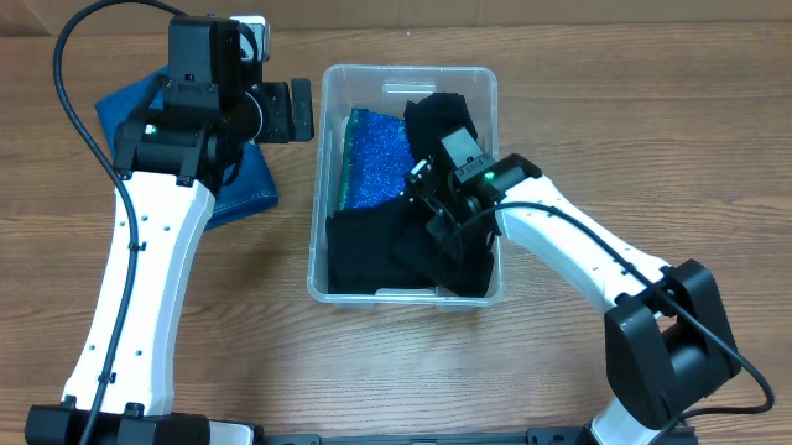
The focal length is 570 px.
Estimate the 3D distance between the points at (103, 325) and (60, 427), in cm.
7.0
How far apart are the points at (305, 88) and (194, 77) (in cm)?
16.2
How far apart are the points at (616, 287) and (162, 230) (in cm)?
36.2
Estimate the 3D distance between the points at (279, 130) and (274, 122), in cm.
0.9
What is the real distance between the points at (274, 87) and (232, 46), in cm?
10.2
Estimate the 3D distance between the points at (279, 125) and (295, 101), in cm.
3.3
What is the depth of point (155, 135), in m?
0.44
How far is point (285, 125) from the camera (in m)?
0.62
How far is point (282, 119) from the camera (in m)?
0.61
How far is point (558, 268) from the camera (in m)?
0.55
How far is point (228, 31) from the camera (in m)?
0.50
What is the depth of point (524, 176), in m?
0.59
